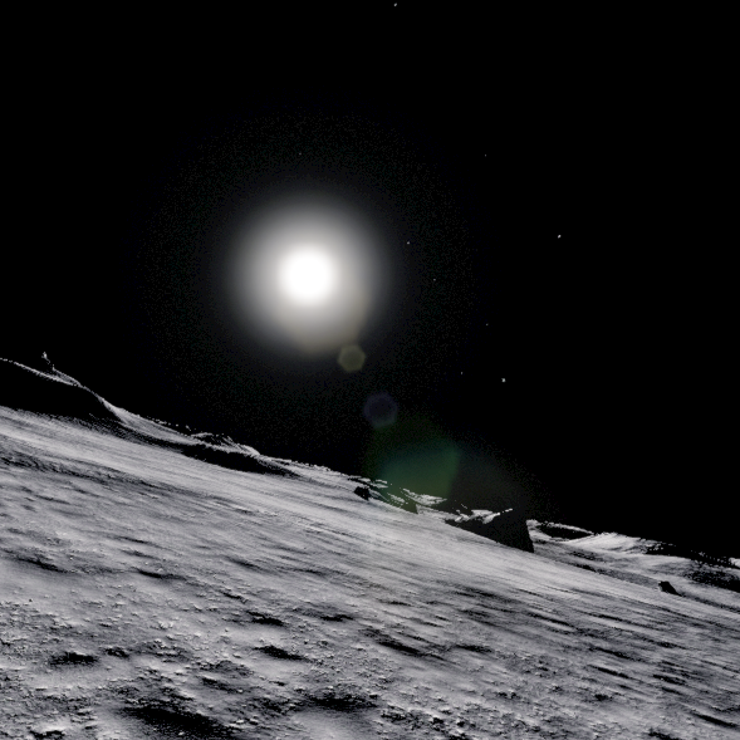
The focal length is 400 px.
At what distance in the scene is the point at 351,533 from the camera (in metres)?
19.6

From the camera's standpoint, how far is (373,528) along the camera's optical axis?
25.2 meters

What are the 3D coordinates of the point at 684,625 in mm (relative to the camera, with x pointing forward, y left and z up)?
(19179, -15106, -12421)

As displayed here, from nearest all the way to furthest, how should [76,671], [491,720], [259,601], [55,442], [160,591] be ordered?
[76,671] → [491,720] → [160,591] → [259,601] → [55,442]

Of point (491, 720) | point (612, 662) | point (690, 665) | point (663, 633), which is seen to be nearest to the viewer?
point (491, 720)

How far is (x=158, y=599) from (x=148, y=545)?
9.87 feet

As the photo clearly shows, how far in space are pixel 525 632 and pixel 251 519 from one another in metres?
10.3

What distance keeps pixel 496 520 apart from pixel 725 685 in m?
53.9

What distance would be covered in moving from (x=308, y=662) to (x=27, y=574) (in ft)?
13.4

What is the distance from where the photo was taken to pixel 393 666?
18.7 feet

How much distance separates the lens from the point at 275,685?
4.35 metres

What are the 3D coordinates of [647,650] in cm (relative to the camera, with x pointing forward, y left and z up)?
(1139, -796, -812)

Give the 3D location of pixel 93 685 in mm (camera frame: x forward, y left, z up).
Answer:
(3545, 2533, -2911)

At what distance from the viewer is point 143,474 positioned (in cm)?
2069

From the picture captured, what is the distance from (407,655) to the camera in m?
6.24

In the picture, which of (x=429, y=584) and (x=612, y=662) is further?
(x=429, y=584)

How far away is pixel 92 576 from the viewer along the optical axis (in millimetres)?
5969

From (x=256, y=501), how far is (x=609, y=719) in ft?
62.9

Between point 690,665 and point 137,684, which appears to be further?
point 690,665

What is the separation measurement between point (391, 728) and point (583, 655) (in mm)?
7308

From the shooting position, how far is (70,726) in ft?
9.83

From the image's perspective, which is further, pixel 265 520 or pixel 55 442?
pixel 55 442

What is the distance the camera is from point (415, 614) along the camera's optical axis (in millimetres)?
8580
